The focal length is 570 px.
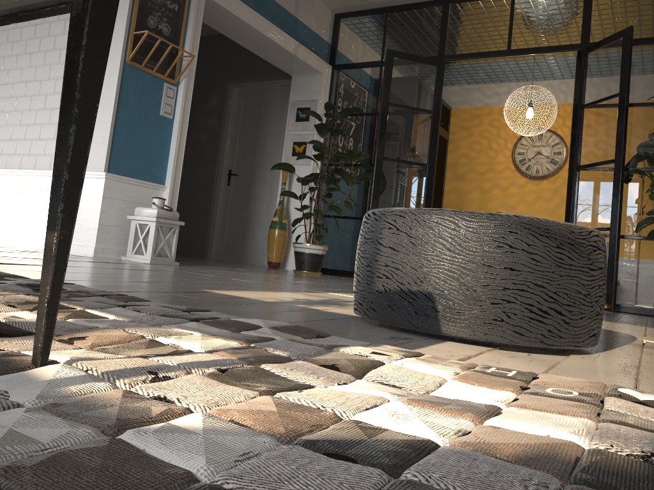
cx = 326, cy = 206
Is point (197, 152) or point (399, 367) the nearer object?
point (399, 367)

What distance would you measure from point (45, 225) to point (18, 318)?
364 cm

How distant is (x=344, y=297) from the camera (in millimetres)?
2681

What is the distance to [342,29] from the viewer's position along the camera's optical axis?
6.50 metres

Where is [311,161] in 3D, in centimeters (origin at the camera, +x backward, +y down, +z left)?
(-627, -50, 17)

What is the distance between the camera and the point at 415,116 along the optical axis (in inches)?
224

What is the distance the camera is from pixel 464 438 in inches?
21.3

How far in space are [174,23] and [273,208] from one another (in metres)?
2.91

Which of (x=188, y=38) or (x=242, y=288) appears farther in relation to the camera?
(x=188, y=38)

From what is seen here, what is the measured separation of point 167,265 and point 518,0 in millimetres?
4138

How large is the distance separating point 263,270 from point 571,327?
4005 mm

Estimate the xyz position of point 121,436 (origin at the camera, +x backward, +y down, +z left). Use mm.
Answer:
(-446, 181, 163)

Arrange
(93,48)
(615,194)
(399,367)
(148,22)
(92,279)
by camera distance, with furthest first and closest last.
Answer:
(615,194)
(148,22)
(92,279)
(399,367)
(93,48)

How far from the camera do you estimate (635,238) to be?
4744 mm

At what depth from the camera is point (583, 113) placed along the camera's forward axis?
5009 mm

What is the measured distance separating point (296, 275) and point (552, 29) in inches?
131

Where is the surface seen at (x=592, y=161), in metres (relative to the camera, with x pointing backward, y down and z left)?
(-4.82, -0.38, -2.26)

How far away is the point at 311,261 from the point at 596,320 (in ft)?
13.2

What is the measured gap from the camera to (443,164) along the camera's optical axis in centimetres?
831

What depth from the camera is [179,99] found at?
449cm

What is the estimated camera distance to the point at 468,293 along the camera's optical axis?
1.39 meters

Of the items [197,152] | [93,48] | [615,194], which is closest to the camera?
[93,48]
